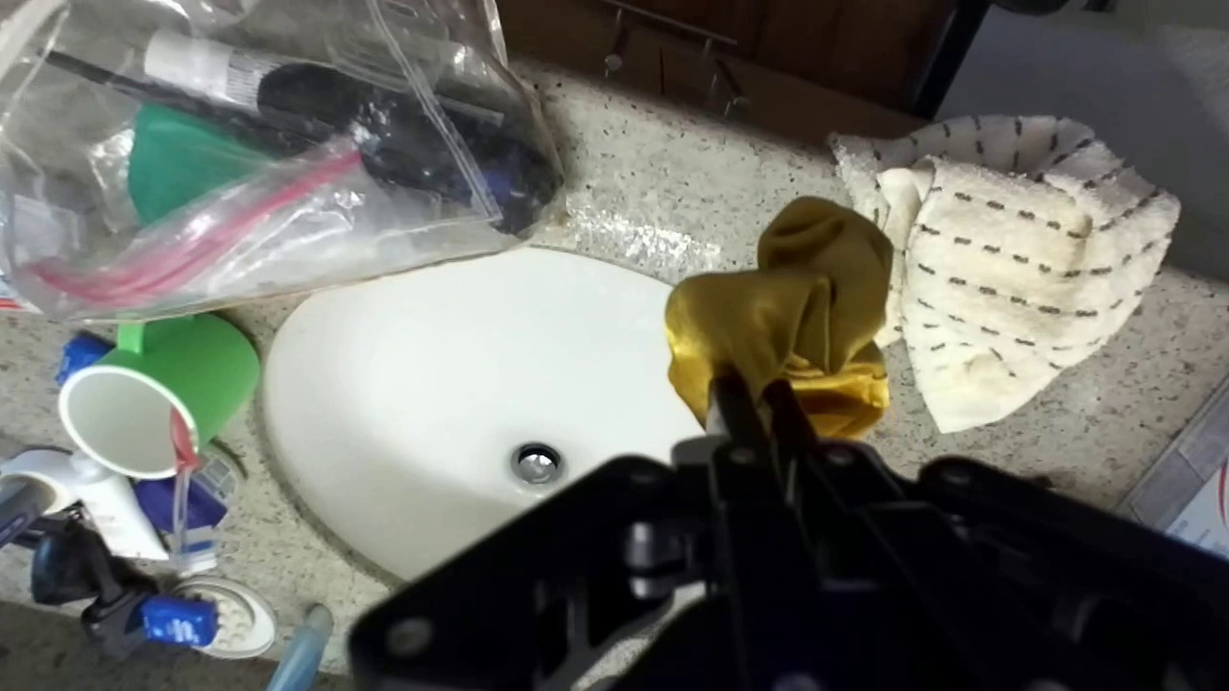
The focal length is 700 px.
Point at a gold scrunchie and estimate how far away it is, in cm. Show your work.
Location: (731, 312)
Opposite edges: (665, 314), (884, 319)
Apparent size = √((884 - 665)² + (319 - 314)²) = 219 px
Actual size ≈ 5.1 cm
Distance from the camera = focal length · actual size / apparent size = 700 · 5.1 / 219 = 16.3 cm
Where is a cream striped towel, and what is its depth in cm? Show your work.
Location: (1018, 269)
Opposite edges: (988, 115), (1056, 377)
Apparent size = √((1056 - 988)² + (377 - 115)²) = 271 px
Actual size ≈ 16.0 cm
Distance from the camera = focal length · actual size / apparent size = 700 · 16.0 / 271 = 41.3 cm
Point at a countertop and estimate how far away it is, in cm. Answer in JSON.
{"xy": [662, 173], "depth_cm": 40.7}
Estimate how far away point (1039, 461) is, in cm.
50.1
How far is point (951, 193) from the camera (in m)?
0.363
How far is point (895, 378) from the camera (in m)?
0.472
